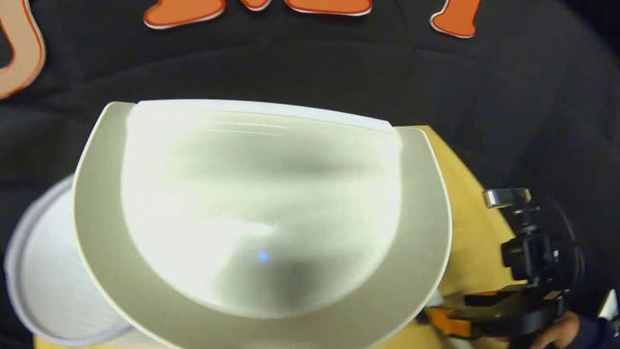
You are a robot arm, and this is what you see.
I'm trying to figure out if the surface at 480,236 or the surface at 421,178 is closer to the camera. Which? the surface at 421,178
In three-dimensional space, how far apart are the surface at 231,215 and the surface at 137,157? (in centimetres) Don't use digits. seven centimetres
Where along the depth axis is the surface at 202,178, counting from the camera? (in centimetres) Don't use digits. fifteen centimetres
Give the depth of the surface at 231,215 relative to the camera. (in centimetres) Don't use digits. fifteen centimetres
Tell me whether the surface at 222,184 is closer to the camera than the surface at 495,283. yep
Depth to the surface at 137,157, please. (in centimetres) Don't use digits. fourteen centimetres
